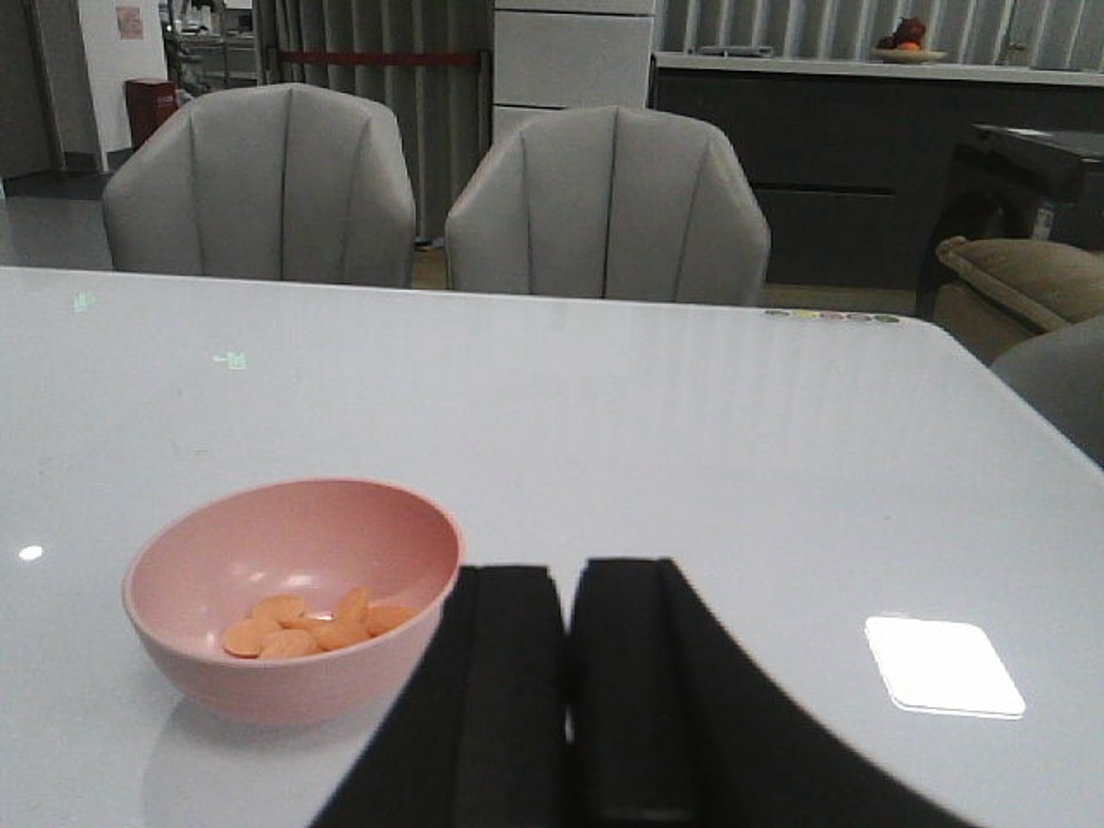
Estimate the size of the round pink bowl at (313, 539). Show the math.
Real span ≈ 12.9 cm
Edges: (153, 658), (459, 533)
Span in pixels = √((459 − 153)² + (658 − 533)²) = 331 px
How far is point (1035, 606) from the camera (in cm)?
44.0
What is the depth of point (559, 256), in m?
1.30
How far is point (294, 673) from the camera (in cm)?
30.3
